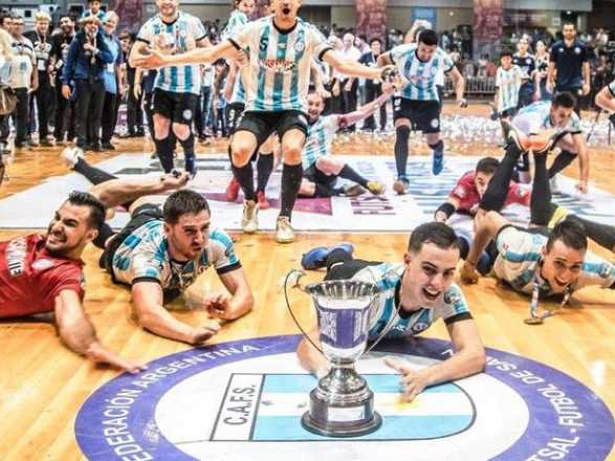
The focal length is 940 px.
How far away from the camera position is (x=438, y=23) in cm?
2833

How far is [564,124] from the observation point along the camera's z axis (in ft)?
24.8

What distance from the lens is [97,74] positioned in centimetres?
1135

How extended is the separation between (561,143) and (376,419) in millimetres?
5527

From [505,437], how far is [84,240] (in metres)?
2.02

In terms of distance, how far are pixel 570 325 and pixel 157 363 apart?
71.5 inches

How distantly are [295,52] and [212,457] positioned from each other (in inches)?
156

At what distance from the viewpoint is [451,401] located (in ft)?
10.0

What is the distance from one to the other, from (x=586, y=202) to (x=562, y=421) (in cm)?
502

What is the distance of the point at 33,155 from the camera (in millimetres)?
11056

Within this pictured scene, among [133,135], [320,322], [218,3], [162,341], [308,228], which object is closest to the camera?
[320,322]

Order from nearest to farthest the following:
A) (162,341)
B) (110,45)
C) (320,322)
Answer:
1. (320,322)
2. (162,341)
3. (110,45)

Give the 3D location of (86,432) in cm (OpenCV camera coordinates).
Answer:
(-66, 60, 280)

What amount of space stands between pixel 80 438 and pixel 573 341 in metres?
2.08

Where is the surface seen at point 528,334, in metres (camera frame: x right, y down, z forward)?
(0.93, 0.44, 3.96)

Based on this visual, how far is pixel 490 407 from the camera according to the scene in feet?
9.89

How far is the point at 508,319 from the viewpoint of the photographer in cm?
421

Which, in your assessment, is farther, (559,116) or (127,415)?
(559,116)

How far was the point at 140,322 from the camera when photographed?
3.91m

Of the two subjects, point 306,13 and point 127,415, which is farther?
point 306,13

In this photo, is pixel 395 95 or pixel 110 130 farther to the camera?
pixel 110 130

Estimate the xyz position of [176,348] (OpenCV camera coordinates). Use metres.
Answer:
(-0.51, 0.46, 3.69)

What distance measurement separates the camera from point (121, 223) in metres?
6.40
